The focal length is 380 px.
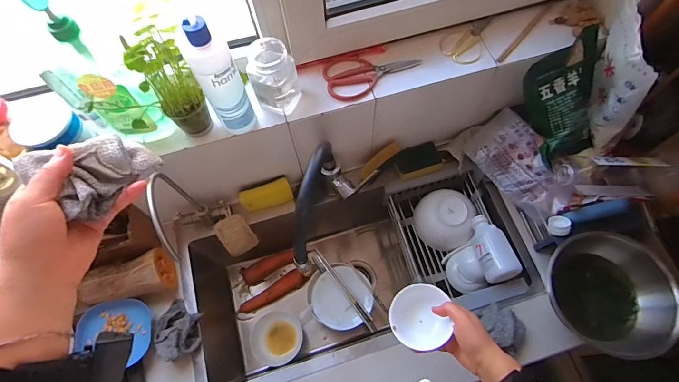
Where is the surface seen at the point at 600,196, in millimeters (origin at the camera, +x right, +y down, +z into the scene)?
(541, 12, 755)

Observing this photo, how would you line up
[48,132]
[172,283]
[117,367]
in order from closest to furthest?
[117,367]
[48,132]
[172,283]

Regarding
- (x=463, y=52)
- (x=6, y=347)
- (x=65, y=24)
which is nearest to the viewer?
(x=6, y=347)

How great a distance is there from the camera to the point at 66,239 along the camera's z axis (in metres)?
0.329

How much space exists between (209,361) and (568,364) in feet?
3.927

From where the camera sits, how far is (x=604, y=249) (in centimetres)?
72.7

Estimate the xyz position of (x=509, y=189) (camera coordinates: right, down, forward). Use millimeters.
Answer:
(371, -3, 804)

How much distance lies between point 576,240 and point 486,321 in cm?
24.1

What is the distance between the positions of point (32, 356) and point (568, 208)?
2.650 feet

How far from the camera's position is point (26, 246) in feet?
1.001

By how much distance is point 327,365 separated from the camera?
771mm

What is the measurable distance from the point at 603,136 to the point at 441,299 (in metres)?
0.530

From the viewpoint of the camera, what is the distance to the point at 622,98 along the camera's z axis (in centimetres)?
66.9

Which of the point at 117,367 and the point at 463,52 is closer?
the point at 117,367

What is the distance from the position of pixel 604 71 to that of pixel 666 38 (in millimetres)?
112

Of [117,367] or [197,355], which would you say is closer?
[117,367]

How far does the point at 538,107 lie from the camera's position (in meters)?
0.724

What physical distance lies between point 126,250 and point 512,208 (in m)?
0.835

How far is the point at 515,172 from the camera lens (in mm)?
811

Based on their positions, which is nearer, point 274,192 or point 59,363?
point 59,363

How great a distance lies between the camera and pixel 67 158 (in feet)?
1.120

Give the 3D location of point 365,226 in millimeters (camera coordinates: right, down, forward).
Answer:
(83, 109, 1141)

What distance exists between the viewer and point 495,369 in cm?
47.8
